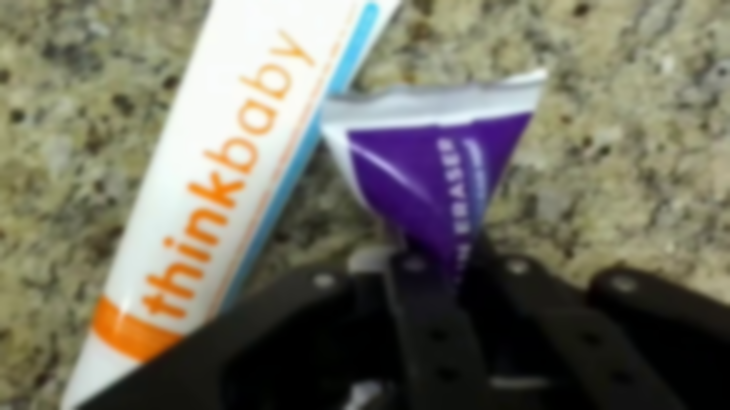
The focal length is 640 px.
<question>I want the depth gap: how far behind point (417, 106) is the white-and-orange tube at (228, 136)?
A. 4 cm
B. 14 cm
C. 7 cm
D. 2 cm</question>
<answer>A. 4 cm</answer>
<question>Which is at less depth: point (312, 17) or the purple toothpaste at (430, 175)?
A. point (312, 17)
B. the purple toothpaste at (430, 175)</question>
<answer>B. the purple toothpaste at (430, 175)</answer>
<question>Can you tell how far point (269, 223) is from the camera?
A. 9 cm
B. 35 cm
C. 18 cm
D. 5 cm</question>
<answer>C. 18 cm</answer>
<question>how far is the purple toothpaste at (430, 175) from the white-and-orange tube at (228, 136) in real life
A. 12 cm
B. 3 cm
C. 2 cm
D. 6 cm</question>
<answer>D. 6 cm</answer>
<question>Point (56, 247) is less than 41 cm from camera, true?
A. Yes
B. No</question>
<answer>A. Yes</answer>
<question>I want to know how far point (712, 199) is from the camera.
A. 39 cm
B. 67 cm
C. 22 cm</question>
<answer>C. 22 cm</answer>
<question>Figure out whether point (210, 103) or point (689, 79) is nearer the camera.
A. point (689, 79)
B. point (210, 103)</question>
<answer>B. point (210, 103)</answer>
